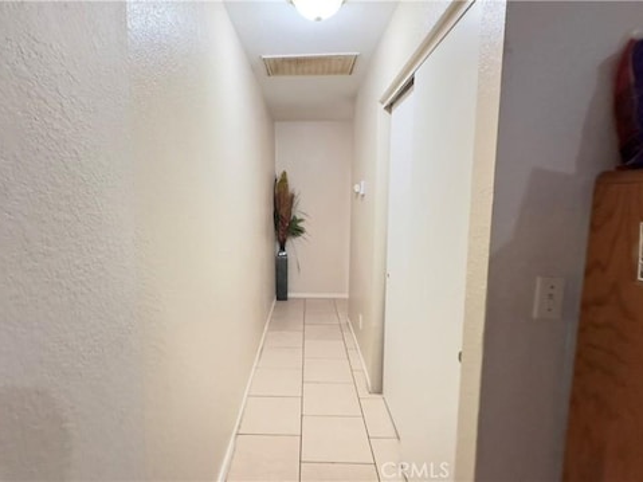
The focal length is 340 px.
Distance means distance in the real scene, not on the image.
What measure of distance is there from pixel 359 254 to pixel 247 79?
6.02 feet

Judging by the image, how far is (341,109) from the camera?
4.09m

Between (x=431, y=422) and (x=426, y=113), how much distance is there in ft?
4.28

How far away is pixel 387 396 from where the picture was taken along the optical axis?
2.37 m

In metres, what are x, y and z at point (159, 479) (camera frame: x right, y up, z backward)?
(-0.47, -0.69, -0.95)

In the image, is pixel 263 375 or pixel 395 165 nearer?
pixel 395 165

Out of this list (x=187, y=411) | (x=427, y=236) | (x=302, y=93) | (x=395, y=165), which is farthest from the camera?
(x=302, y=93)

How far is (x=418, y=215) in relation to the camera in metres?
1.64

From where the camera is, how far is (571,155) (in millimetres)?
978

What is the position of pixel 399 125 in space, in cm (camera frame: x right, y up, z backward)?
(45, 68, -207)

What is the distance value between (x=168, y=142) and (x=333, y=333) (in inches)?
118

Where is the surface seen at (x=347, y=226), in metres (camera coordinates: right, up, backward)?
(0.34, 0.21, -4.87)

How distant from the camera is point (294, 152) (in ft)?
15.4

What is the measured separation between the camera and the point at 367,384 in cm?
265

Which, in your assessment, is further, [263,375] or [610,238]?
[263,375]

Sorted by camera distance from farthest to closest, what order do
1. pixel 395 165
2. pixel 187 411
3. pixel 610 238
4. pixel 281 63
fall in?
pixel 281 63, pixel 395 165, pixel 187 411, pixel 610 238

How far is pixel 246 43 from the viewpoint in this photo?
2.31 meters

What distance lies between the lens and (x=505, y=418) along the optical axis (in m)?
1.05

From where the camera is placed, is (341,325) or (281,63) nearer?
(281,63)

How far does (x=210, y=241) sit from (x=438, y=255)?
0.96 metres

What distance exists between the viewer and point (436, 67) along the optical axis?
4.59ft

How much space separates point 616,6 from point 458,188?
0.58 meters

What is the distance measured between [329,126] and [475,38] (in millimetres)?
3746
